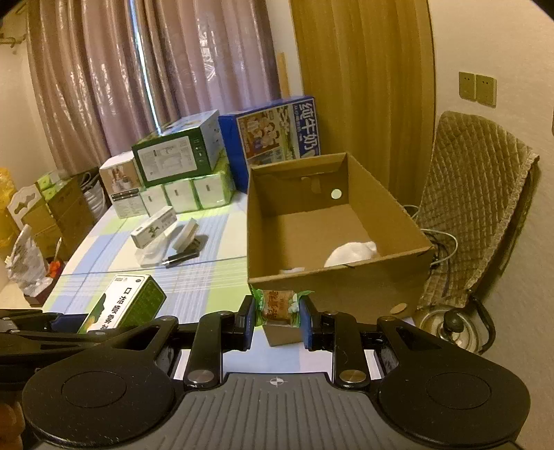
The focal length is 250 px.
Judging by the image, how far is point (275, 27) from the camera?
38.40 inches

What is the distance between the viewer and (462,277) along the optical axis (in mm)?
656

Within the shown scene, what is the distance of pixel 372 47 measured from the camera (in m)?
0.625

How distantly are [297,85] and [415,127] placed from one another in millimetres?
457

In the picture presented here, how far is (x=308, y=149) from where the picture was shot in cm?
75.3

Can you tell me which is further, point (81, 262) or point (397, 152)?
point (397, 152)

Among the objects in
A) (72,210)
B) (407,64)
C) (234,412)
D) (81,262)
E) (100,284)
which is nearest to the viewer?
(234,412)

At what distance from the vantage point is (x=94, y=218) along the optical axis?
1414 millimetres

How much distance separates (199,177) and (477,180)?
0.771m

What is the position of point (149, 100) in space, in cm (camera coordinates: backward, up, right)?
(-132.6, 87.3, -79.6)

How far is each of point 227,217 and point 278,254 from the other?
208 millimetres

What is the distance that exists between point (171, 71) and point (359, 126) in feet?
4.019

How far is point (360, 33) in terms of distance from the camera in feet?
1.958

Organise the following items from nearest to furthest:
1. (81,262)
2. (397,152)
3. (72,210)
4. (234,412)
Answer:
(234,412) → (81,262) → (397,152) → (72,210)

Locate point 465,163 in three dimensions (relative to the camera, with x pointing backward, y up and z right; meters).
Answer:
(-0.605, 0.228, 0.570)

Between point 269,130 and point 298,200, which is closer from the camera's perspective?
point 298,200

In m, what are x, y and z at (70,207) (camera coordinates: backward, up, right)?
(-1.149, 0.188, -1.189)

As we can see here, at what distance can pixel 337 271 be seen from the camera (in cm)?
26.1

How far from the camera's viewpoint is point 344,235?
1.673 feet

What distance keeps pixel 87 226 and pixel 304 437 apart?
173.7 centimetres

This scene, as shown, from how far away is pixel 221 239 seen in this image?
22.20 inches

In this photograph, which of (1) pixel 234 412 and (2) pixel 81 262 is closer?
(1) pixel 234 412

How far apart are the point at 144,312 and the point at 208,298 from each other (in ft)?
0.801
